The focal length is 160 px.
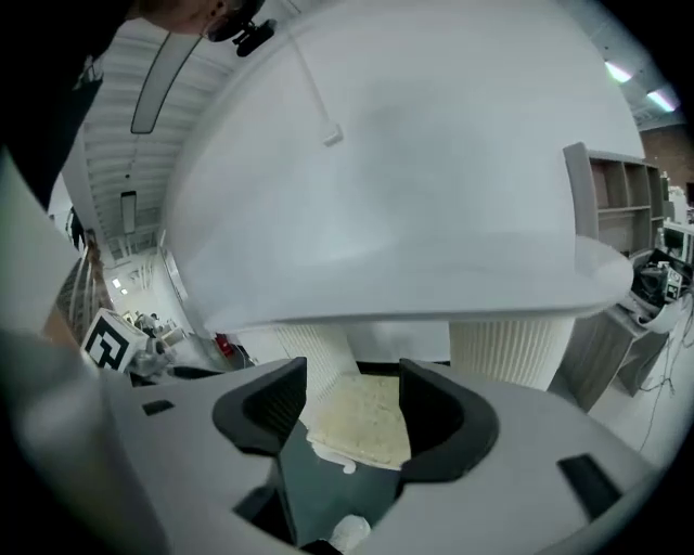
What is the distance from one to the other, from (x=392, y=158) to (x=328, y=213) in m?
0.401

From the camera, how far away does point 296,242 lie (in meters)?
0.963

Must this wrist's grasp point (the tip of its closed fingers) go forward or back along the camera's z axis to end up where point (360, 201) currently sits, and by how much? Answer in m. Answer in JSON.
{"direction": "forward", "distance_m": 0.623}

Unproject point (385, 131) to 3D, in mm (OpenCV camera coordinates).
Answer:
(162, -628, 571)

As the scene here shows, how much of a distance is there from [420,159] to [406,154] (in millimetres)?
64

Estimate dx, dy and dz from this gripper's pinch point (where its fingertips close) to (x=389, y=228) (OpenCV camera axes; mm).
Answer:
(198, -270, 618)

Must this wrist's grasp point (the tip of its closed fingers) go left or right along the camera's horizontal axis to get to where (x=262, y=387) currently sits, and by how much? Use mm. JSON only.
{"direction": "left", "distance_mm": 32}

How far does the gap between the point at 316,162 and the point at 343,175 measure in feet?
0.569

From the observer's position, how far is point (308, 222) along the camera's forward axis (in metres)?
0.881

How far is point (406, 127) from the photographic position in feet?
1.753

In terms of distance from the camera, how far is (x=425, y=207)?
0.633 metres

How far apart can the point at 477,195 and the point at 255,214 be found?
129.0 centimetres

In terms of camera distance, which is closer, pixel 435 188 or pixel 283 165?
pixel 435 188

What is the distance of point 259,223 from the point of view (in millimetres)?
1045

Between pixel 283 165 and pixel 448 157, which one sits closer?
pixel 448 157

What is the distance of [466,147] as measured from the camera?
0.480 m

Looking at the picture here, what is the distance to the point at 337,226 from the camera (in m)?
0.820

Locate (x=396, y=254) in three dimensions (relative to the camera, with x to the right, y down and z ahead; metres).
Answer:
(0.223, -0.099, 0.742)

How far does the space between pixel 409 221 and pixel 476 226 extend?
293 millimetres

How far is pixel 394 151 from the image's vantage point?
1.942 ft

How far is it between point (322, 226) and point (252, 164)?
2.323ft

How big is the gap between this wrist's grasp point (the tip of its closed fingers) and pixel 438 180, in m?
0.749

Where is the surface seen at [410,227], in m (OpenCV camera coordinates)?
(0.276, -0.215, 0.687)

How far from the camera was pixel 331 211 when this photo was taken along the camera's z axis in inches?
31.65
